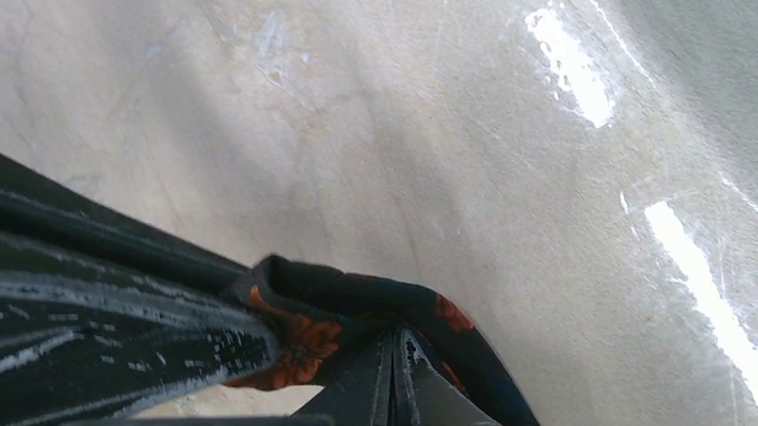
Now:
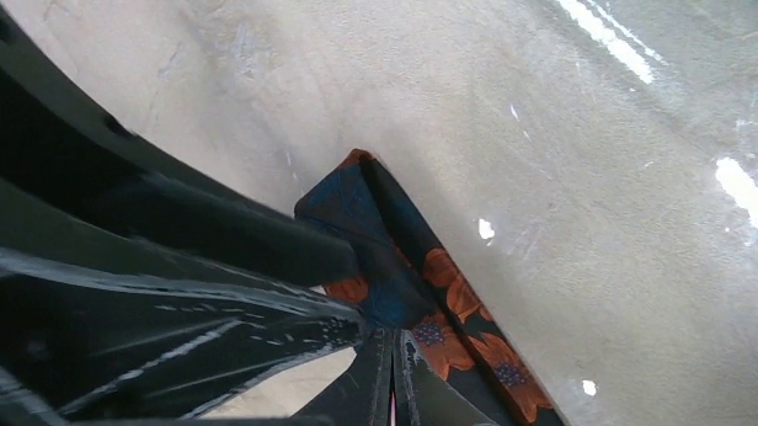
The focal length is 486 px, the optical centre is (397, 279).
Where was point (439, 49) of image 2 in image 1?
[540, 105]
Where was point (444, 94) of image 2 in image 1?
[537, 160]
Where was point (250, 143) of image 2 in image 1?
[263, 162]
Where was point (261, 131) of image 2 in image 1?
[281, 150]
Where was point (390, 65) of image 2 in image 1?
[471, 110]
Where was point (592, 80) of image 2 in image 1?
[729, 186]
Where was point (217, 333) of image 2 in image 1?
moved
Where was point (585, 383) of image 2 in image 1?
out of view
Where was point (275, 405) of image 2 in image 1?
out of view
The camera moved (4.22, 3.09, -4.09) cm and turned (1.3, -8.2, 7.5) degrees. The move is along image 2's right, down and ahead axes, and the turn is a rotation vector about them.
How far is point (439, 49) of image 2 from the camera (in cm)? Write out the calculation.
Same point in image 1: (540, 105)
Lens distortion: small
Without the rotation = (540, 105) rotated by (-1.3, 8.2, -7.5) degrees = (593, 86)
Disparity in x = 593 - 439 = 154 px
Pixels from centre = 593 - 397 = 196 px
Depth = (focal length × move right - pixels from centre × move ahead) / disparity = (486 × 4.22 - 196 × (-4.09)) / 154 = (2050.92 - (-801.64)) / 154 = 2852.56 / 154 = 18.5 cm
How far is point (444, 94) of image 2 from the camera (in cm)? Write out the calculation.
Same point in image 1: (537, 160)
Lens distortion: small
Without the rotation = (537, 160) rotated by (-1.3, 8.2, -7.5) degrees = (598, 143)
Disparity in x = 598 - 444 = 154 px
Pixels from centre = 598 - 397 = 201 px
Depth = (focal length × move right - pixels from centre × move ahead) / disparity = (486 × 4.22 - 201 × (-4.09)) / 154 = (2050.92 - (-822.09)) / 154 = 2873.01 / 154 = 18.7 cm
